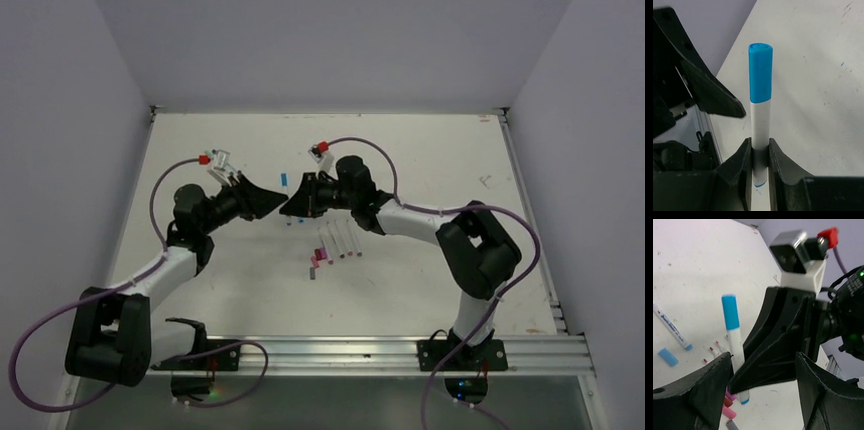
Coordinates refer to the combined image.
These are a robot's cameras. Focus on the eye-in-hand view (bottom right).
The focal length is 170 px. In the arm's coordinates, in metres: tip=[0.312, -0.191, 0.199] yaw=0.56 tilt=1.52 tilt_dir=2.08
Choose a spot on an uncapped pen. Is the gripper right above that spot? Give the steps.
Uncapped pen: at (669, 323)
Going straight down, the gripper lands at: (746, 363)
Offset right in the picture: about -0.047 m
Offset up in the picture: about 0.107 m
Picture right, in the arm's axes = (cos(yaw), sin(yaw)) = (cos(0.56), sin(0.56)) = (0.847, 0.531)
Picture up, in the arm's axes = (-sin(yaw), cos(yaw)) = (-0.531, 0.847)
Move = offset right * picture right + offset up * picture up = -0.047 * (0.847, 0.531) + 0.107 * (-0.531, 0.847) = (-0.097, 0.066) m
Goal = tip + move = (0.312, -0.191) + (-0.097, 0.066) = (0.215, -0.125) m
Length of the move = sqrt((-0.097)^2 + 0.066^2) = 0.117 m
Lined up (within 0.02 m)? 0.117 >= 0.02, so no
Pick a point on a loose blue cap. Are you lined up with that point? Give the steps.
Loose blue cap: at (667, 356)
Going straight down, the gripper lands at: (746, 363)
Offset right in the picture: about -0.028 m
Offset up in the picture: about 0.054 m
Picture right, in the arm's axes = (cos(yaw), sin(yaw)) = (cos(0.56), sin(0.56)) = (0.847, 0.531)
Picture up, in the arm's axes = (-sin(yaw), cos(yaw)) = (-0.531, 0.847)
Move = offset right * picture right + offset up * picture up = -0.028 * (0.847, 0.531) + 0.054 * (-0.531, 0.847) = (-0.052, 0.031) m
Goal = tip + move = (0.312, -0.191) + (-0.052, 0.031) = (0.260, -0.160) m
Length of the move = sqrt((-0.052)^2 + 0.031^2) = 0.061 m
Lined up (within 0.02 m)? 0.061 >= 0.02, so no
